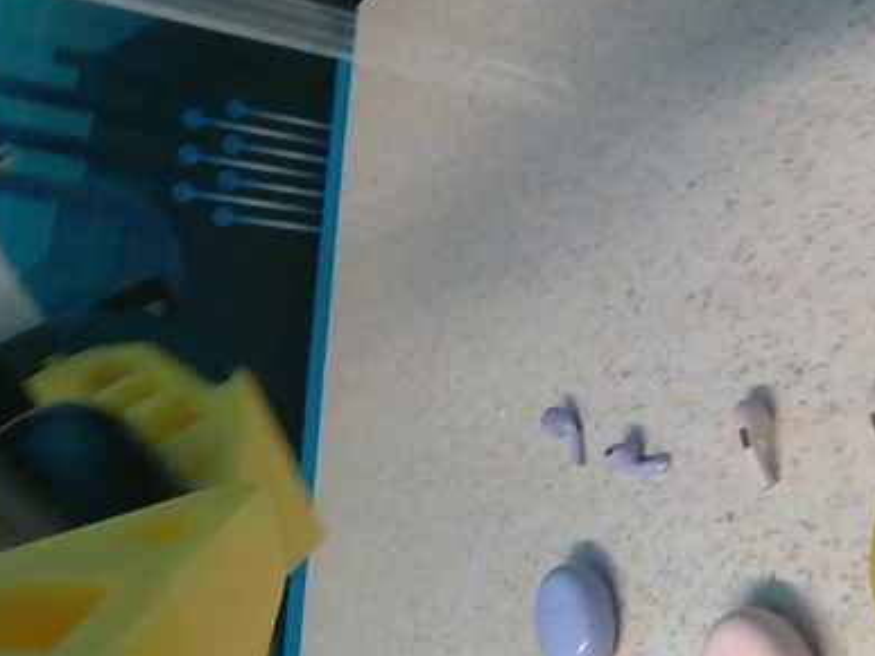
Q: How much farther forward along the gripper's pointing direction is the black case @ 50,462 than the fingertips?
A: around 1.1 centimetres
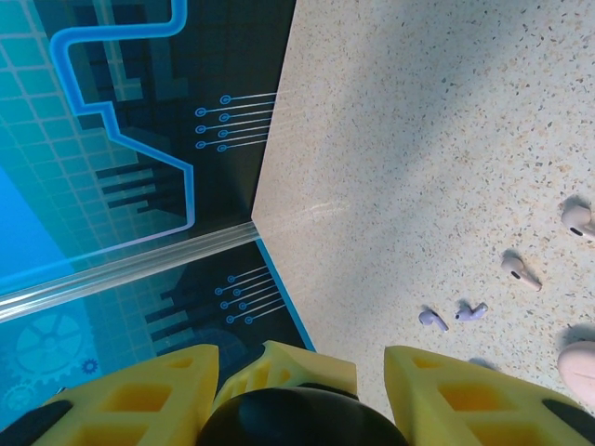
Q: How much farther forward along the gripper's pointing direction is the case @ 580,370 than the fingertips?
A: around 11.6 centimetres
